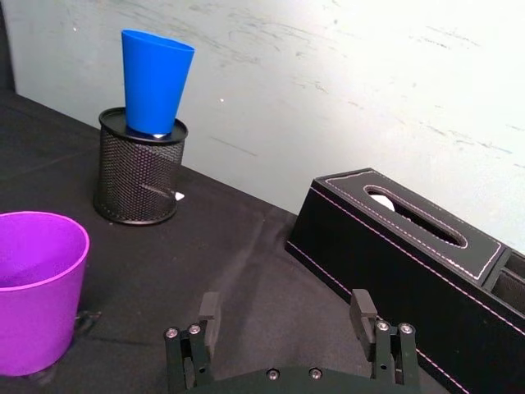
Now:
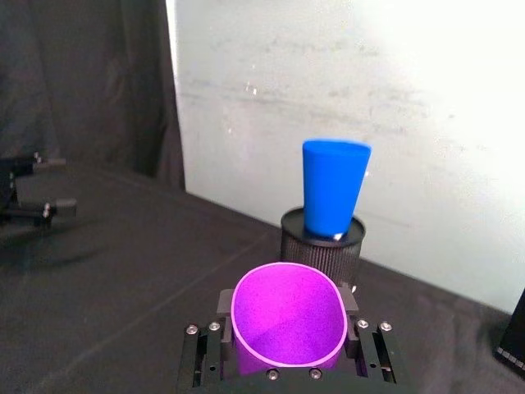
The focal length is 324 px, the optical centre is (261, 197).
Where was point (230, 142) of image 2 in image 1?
[75, 43]
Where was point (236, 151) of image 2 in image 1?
[84, 56]
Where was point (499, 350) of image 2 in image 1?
[288, 241]
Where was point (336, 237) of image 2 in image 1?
[159, 136]
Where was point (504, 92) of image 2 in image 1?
[339, 39]
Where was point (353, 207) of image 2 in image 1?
[176, 107]
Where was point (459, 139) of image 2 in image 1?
[302, 76]
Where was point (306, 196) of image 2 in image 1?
[128, 91]
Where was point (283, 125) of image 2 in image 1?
hidden
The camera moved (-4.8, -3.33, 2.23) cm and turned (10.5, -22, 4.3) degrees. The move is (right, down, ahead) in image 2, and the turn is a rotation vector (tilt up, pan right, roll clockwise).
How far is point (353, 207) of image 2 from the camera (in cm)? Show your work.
Same point in image 1: (176, 107)
Lens distortion: small
With the camera's turn undone = (176, 107) rotated by (-10.5, 22, -4.3) degrees = (299, 172)
Shift in x = 299 - 353 = -54 px
Pixels from centre = 299 - 261 = 38 px
Depth = (focal length * move right - pixels from centre * move ahead) / shift = (324 * (-4.8) - 38 * 2.23) / (-54) = (-1555.2 - 84.74) / (-54) = -1639.94 / (-54) = 30.4 cm
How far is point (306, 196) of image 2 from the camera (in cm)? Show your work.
Same point in image 1: (128, 91)
Lens distortion: small
With the camera's turn undone = (128, 91) rotated by (-10.5, 22, -4.3) degrees = (257, 164)
Shift in x = 257 - 306 = -49 px
Pixels from centre = 257 - 261 = -4 px
Depth = (focal length * move right - pixels from centre * move ahead) / shift = (324 * (-4.8) - (-4) * 2.23) / (-49) = (-1555.2 - (-8.92)) / (-49) = -1546.28 / (-49) = 31.6 cm
